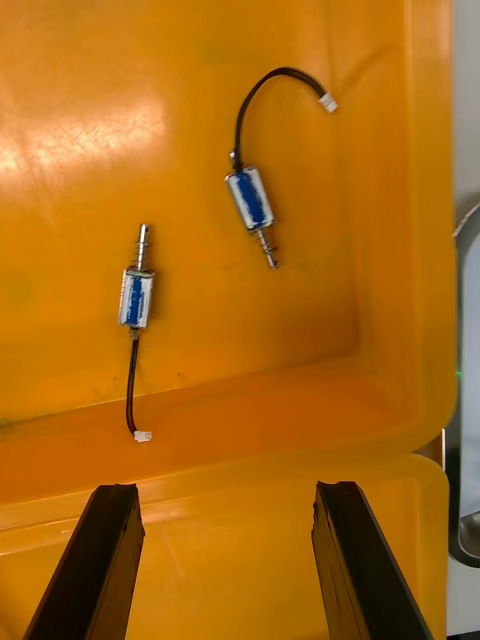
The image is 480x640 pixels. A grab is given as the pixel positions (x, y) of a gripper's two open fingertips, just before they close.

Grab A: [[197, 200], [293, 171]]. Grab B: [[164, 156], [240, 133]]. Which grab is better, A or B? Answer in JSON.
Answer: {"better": "A", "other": "slips"}

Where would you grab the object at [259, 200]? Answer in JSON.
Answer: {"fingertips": [[212, 208], [285, 185]]}

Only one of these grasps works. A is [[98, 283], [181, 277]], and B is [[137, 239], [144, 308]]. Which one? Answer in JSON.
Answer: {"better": "A", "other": "too_narrow"}

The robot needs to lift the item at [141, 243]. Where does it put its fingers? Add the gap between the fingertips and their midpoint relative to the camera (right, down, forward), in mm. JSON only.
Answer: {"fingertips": [[105, 269], [176, 280]], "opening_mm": 38, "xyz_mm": [-48, -19, 210]}

